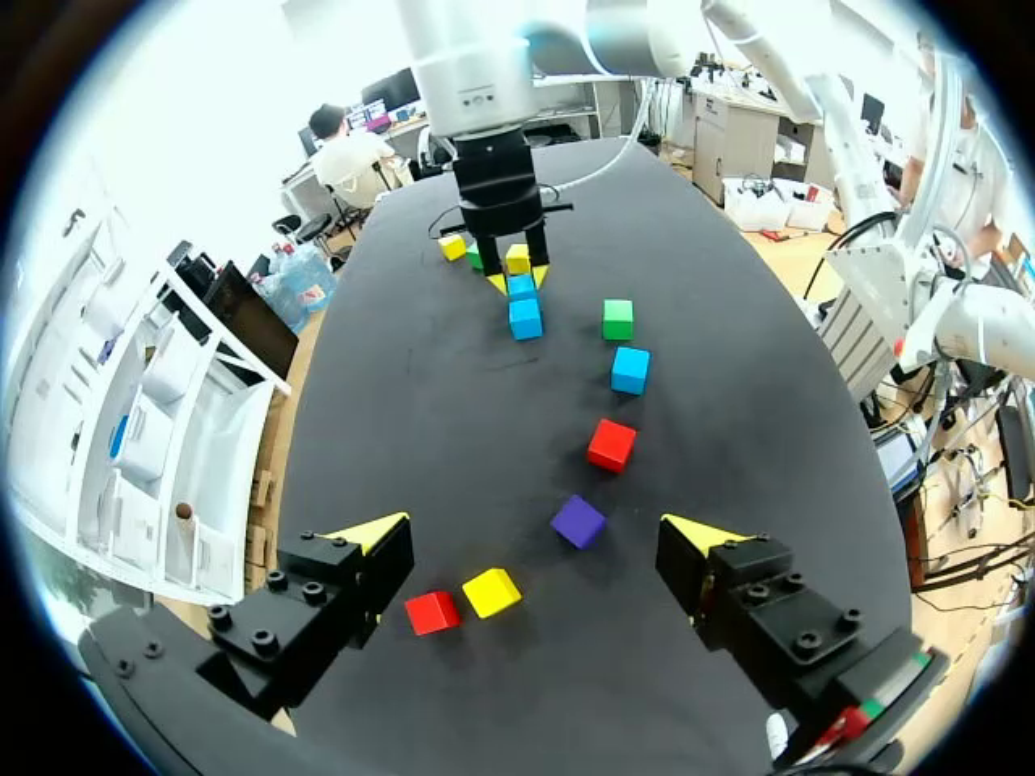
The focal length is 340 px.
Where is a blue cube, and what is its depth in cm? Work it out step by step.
Position in the image: (631, 364)
Opposite edges: (625, 392), (634, 348)
Apparent size = √((634 - 625)² + (392 - 348)²) = 45 px
True size ≈ 4.2 cm
Distance = focal length × true size / apparent size = 340 × 4.2 / 45 = 31.7 cm
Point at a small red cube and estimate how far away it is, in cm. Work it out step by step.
Position in the image: (612, 440)
Opposite edges: (603, 466), (619, 424)
Apparent size = √((619 - 603)² + (466 - 424)²) = 45 px
True size ≈ 3.6 cm
Distance = focal length × true size / apparent size = 340 × 3.6 / 45 = 27.2 cm
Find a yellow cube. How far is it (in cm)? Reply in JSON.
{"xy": [490, 590], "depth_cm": 21.9}
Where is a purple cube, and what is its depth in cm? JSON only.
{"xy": [576, 521], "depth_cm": 23.6}
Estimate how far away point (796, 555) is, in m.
0.202
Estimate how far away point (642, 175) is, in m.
0.544
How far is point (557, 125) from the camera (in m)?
2.240
